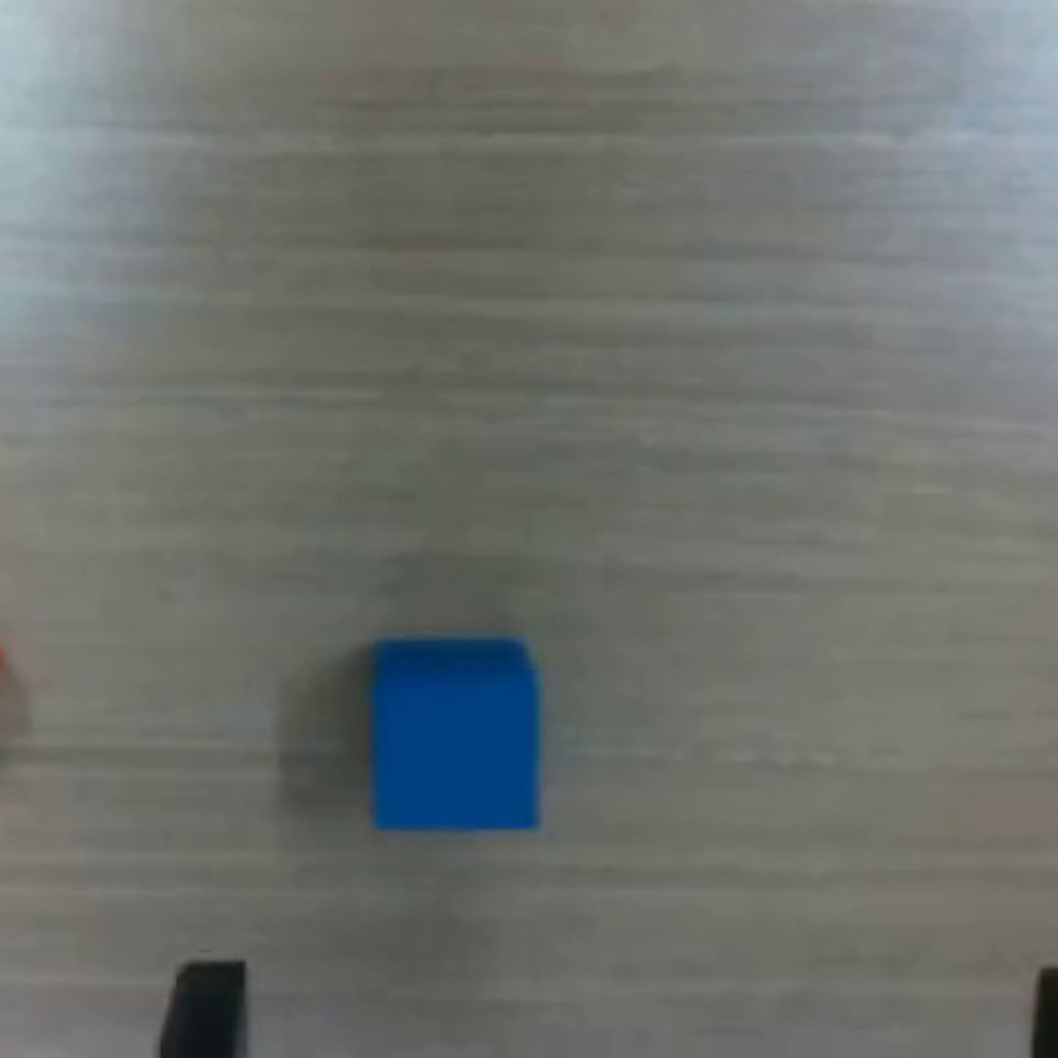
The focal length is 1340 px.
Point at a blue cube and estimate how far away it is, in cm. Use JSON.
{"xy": [452, 699], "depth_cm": 20.8}
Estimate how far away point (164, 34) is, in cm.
22.0
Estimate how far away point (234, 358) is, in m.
0.227
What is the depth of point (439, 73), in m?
0.220
